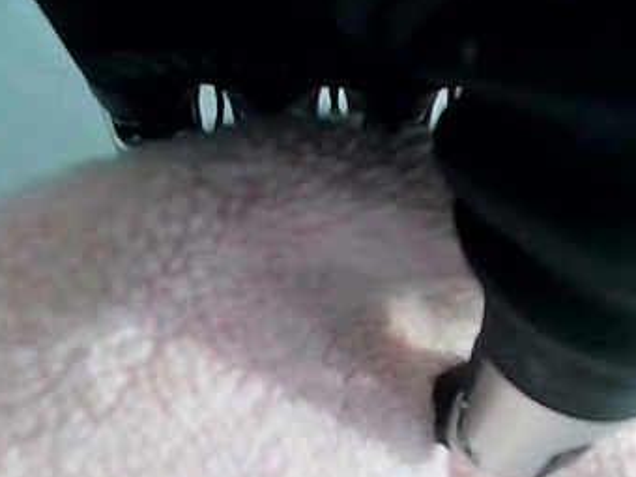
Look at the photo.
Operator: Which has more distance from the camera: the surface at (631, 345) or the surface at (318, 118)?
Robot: surface at (318, 118)
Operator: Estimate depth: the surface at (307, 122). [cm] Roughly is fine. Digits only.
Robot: 12
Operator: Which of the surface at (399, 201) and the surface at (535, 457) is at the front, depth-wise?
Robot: surface at (535, 457)
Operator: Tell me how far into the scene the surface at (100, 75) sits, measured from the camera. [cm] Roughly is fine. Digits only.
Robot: 11
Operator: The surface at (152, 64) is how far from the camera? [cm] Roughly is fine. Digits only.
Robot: 10
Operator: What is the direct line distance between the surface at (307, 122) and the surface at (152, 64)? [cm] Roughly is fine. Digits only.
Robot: 3
